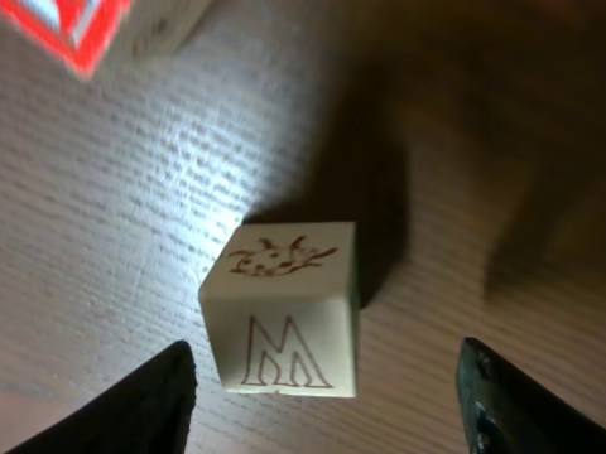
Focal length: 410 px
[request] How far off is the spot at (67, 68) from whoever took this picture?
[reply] That's 9.7 centimeters.
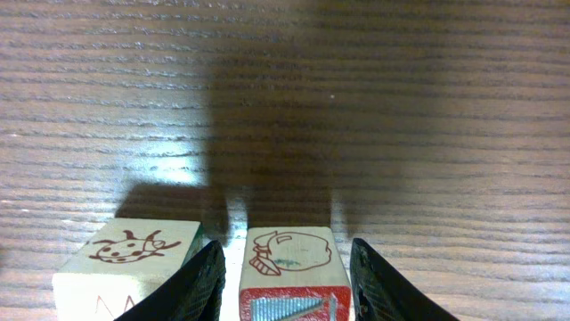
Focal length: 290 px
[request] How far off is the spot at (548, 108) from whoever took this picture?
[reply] That's 9.5 centimeters.
